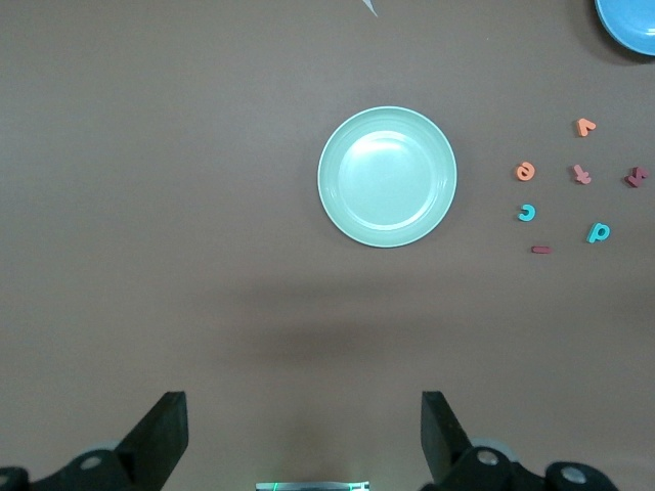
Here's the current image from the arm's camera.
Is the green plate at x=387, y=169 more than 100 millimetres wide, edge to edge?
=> yep
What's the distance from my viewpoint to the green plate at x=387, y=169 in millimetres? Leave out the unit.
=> 578
